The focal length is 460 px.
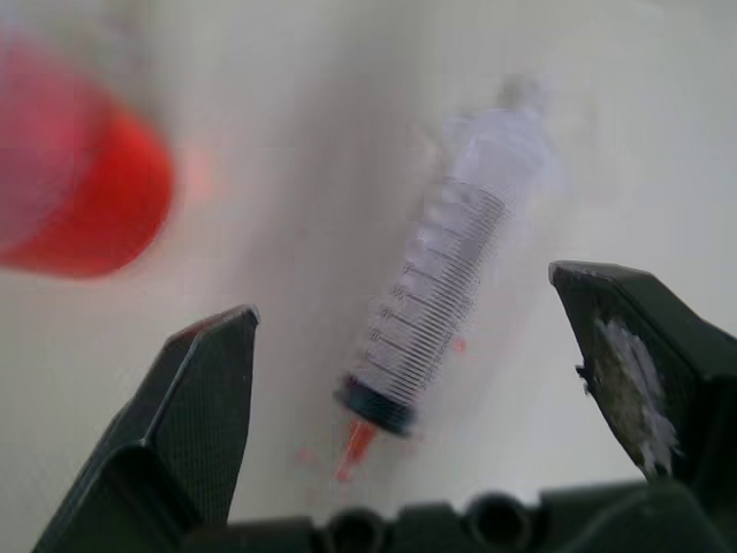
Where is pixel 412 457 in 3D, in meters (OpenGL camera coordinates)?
(0.020, -0.074, -0.185)

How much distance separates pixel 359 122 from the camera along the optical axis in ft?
0.716

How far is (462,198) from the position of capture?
0.592ft

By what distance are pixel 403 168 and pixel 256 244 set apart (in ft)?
0.254

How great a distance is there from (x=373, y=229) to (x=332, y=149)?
4.4cm

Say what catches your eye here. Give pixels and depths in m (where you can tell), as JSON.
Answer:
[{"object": "beaker", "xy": [70, 173]}, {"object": "syringe", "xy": [443, 283], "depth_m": 0.175}]

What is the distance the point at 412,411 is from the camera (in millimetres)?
175

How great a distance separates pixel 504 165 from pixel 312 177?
0.087 metres

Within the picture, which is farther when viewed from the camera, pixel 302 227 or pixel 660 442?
pixel 302 227

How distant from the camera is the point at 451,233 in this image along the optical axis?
17.7 cm

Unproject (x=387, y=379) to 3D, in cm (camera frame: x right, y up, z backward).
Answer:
(0.9, -3.9, -17.2)

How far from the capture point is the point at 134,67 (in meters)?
0.223

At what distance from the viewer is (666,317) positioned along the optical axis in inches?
2.58

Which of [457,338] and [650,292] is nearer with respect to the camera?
[650,292]

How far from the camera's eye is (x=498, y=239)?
0.201 metres

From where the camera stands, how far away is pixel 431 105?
0.714ft

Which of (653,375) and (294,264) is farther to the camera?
(294,264)

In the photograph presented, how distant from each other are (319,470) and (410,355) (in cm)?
6.1
